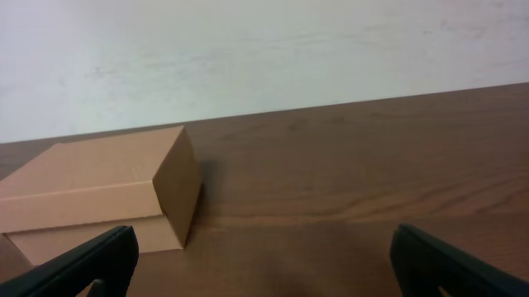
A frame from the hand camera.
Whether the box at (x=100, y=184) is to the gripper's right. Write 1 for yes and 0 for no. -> 0
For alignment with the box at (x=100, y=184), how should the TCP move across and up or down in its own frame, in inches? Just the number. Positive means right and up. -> [-6.4, -2.8]
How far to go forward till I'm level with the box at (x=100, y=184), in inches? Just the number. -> 6.0
